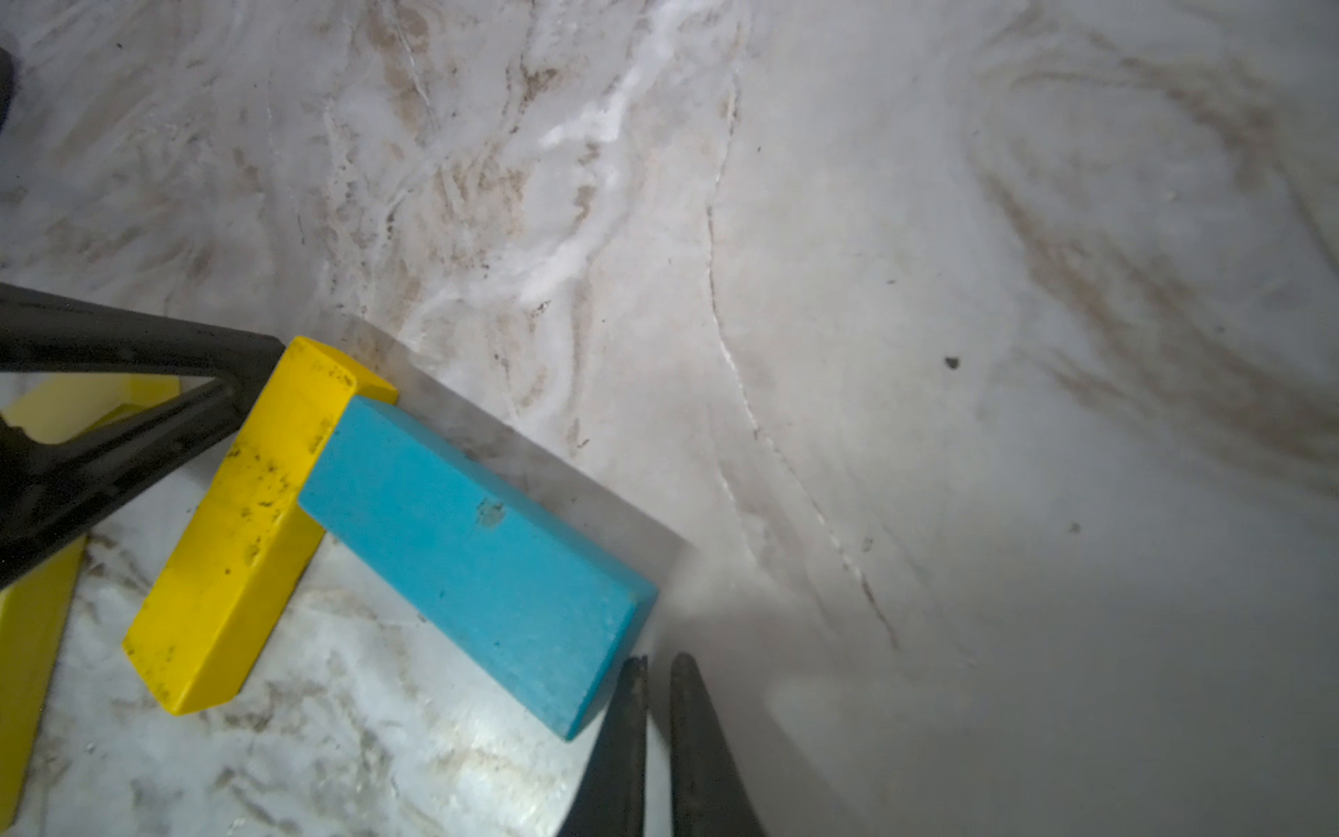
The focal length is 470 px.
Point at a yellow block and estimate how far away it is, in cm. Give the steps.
Location: (238, 529)
Edges: (201, 502), (308, 562)
Apparent span = √((308 - 201)² + (562 - 502)²) = 123 px
True span ≈ 3.2 cm
Depth = focal length × true span / apparent span = 470 × 3.2 / 123 = 12.2 cm
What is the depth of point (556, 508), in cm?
11.4
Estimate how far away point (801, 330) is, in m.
0.106
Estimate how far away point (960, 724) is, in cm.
8.4
